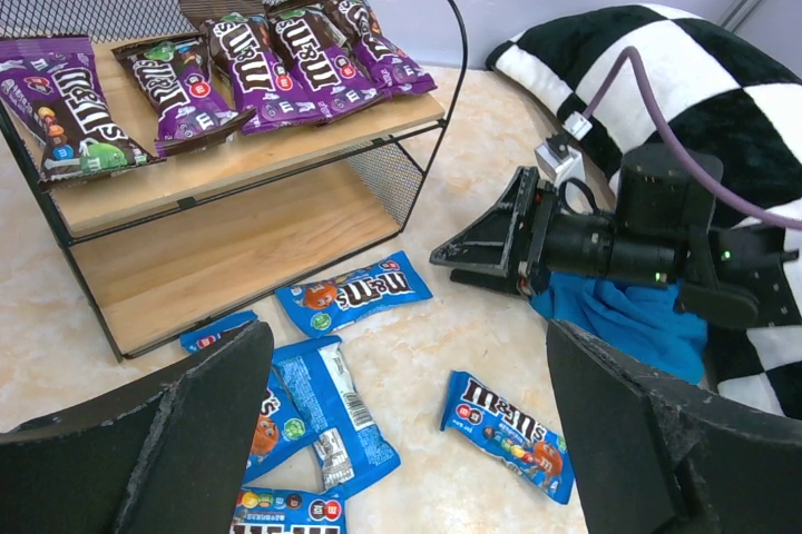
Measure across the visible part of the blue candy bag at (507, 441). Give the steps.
Physical size: about 4.6 cm
Endpoints: (497, 458), (525, 414)
Apparent size = sqrt((525 - 497)^2 + (458 - 414)^2) = 52 px
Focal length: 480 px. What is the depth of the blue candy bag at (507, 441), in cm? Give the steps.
Depth = focal length * physical size / apparent size = 480 * 4.6 / 52 = 42.5 cm
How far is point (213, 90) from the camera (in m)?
0.293
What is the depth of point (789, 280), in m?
0.333
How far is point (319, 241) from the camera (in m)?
0.484
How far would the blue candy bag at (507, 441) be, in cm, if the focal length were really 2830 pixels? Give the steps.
Depth = focal length * physical size / apparent size = 2830 * 4.6 / 52 = 250.3 cm
